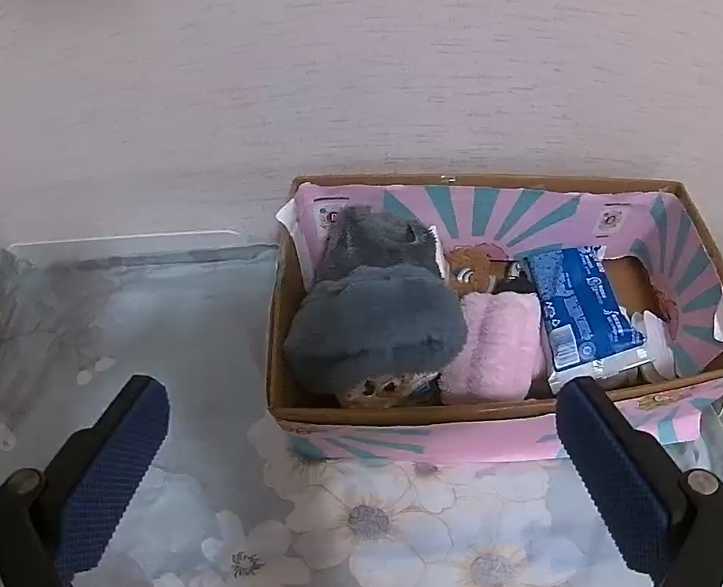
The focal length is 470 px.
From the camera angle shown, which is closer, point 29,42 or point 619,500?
point 619,500

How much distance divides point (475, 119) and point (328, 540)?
1.022 ft

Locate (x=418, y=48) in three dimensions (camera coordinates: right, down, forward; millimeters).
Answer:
(37, -154, 264)

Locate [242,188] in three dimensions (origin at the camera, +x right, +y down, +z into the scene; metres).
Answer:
(-0.097, -0.084, 0.364)

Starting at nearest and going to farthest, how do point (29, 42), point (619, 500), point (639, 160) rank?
point (619, 500) → point (29, 42) → point (639, 160)

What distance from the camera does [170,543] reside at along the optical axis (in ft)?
0.947

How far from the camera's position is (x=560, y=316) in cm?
33.9

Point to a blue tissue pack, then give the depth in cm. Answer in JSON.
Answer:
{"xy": [580, 316], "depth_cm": 33.7}

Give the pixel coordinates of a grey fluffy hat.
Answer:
(373, 329)

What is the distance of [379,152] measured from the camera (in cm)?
33.3

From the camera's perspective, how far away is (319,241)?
347mm

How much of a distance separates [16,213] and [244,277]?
9.57 inches

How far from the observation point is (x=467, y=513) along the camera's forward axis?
11.63 inches

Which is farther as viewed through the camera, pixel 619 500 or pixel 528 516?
pixel 528 516

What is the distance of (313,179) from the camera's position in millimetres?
332

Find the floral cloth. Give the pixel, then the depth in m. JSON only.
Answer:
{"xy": [359, 551], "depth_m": 0.282}

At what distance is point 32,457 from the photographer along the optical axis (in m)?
0.320

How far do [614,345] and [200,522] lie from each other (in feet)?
1.102

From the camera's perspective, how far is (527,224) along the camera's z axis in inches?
13.70

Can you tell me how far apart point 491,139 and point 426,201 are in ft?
0.221
